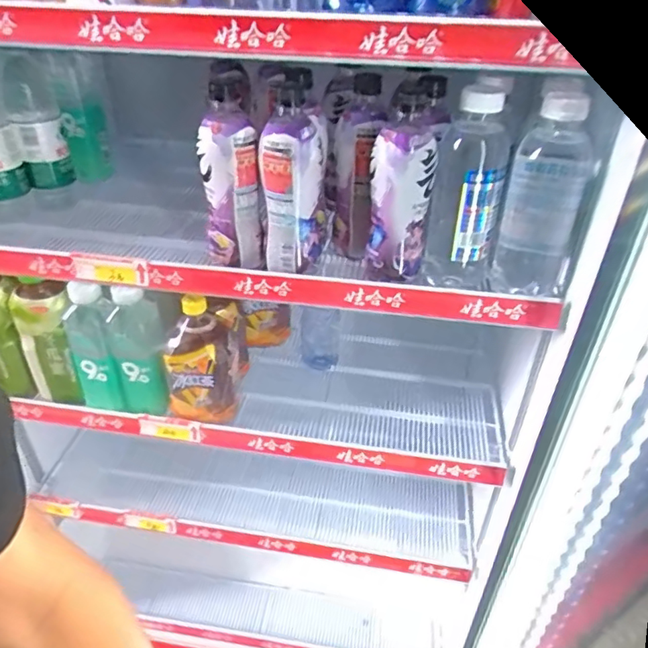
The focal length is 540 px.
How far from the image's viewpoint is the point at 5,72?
68.1cm

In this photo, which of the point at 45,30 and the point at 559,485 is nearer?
the point at 45,30

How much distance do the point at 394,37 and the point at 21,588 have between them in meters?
0.46

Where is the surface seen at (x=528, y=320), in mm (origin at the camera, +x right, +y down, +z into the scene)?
(218, -3, 571)

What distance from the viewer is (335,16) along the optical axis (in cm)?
44.4

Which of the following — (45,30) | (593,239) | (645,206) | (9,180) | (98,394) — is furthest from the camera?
(98,394)

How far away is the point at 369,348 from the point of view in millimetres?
966

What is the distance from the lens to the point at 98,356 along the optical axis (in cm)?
72.9

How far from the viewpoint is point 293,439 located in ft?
2.45

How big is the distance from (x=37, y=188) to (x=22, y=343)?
21.5cm

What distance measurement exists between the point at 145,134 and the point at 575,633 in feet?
4.98

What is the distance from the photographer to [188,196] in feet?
2.80

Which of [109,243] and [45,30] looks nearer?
[45,30]

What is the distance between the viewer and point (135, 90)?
1.00 metres

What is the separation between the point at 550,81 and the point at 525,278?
0.691 ft

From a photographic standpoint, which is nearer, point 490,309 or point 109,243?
point 490,309

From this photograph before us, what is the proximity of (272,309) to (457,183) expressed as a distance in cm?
41.2

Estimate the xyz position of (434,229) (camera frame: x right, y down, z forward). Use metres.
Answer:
(0.128, -0.110, 0.623)

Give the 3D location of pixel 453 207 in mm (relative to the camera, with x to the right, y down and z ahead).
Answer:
(143, -128, 591)

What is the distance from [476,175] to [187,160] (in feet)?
2.11

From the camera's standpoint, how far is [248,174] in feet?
1.86

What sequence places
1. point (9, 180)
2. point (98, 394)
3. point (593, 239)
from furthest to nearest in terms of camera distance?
point (98, 394) → point (9, 180) → point (593, 239)

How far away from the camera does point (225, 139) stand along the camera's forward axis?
0.54m
